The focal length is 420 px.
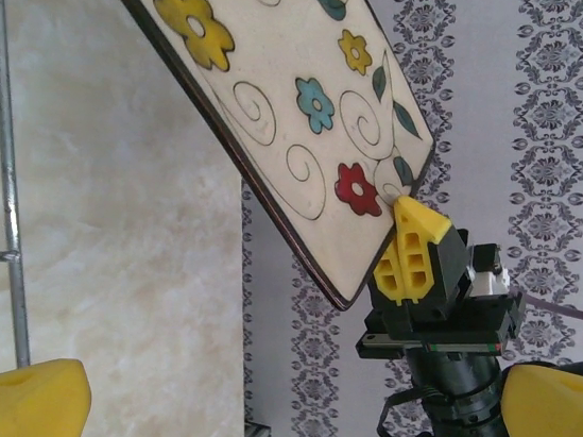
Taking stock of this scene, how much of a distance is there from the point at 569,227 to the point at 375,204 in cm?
29.9

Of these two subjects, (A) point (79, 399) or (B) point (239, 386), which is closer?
(A) point (79, 399)

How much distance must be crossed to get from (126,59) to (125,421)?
1.019 ft

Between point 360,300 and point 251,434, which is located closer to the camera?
point 360,300

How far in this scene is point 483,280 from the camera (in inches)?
12.44

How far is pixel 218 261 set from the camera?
0.480m

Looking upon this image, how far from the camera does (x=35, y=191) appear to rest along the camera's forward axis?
282 millimetres

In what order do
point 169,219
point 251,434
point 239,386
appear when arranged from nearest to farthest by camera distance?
point 169,219
point 239,386
point 251,434

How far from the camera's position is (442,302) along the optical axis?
0.246 meters

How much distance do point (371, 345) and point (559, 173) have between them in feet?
1.001

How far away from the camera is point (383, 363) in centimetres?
52.9

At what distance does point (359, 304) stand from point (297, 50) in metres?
0.366

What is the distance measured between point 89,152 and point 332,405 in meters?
0.444

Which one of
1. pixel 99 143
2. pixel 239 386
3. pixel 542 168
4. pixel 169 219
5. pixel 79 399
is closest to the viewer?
pixel 79 399

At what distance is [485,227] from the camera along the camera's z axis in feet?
1.552

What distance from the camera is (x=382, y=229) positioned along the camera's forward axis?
258 mm

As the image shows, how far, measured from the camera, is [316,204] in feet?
0.742

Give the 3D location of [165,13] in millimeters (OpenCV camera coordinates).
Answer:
(-55, -89, 183)

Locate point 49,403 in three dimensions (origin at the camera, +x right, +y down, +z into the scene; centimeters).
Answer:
(-4.7, 3.6, 8.0)

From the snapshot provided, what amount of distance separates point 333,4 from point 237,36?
0.114 metres

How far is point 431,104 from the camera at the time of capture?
0.490m

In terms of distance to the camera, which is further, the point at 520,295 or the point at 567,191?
the point at 567,191

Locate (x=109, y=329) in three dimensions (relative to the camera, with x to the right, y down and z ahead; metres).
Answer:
(-0.150, 0.091, 0.342)
